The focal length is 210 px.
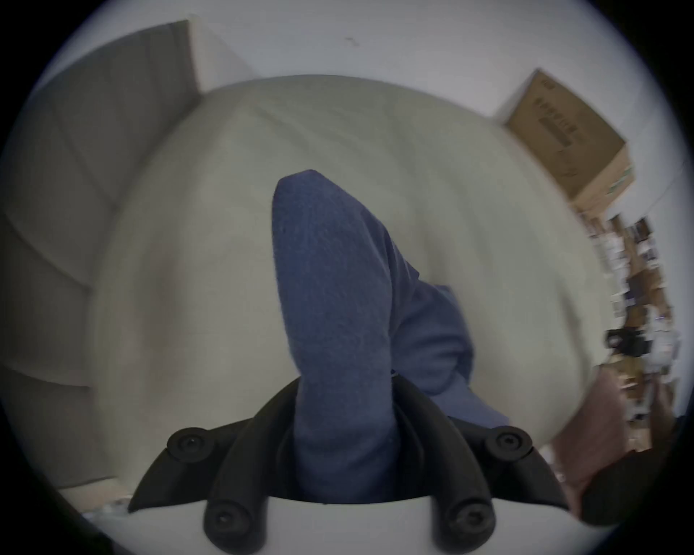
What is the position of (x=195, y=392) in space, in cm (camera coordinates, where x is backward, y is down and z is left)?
(-15.9, 12.3, 16.4)

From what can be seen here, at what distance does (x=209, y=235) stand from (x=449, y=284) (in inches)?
12.16

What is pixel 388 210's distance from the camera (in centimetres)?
26.4

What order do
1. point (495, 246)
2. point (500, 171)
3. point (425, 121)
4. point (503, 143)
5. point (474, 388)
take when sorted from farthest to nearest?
point (503, 143)
point (425, 121)
point (500, 171)
point (495, 246)
point (474, 388)

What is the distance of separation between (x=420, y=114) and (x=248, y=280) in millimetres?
607

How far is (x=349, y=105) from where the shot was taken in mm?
402

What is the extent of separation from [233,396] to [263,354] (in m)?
0.057

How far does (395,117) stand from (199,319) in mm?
569

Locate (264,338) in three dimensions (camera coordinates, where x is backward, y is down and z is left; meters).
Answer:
(-0.190, 0.060, 0.083)

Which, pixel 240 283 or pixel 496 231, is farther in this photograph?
pixel 496 231

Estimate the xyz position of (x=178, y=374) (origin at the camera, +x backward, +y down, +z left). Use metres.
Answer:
(-0.163, 0.108, 0.189)

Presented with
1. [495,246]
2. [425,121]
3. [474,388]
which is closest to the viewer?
[474,388]

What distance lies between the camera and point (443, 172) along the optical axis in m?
0.321

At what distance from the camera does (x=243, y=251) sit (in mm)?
221

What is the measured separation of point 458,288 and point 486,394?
0.137 metres

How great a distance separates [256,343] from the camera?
0.187m

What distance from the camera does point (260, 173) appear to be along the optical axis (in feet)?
0.890

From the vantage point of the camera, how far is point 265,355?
0.603 feet

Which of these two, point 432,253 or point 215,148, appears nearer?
point 432,253

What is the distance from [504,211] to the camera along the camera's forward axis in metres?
0.308

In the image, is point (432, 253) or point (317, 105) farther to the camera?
point (317, 105)

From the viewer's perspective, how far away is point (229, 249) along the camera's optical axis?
0.221m

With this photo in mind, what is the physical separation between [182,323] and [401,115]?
0.621 m
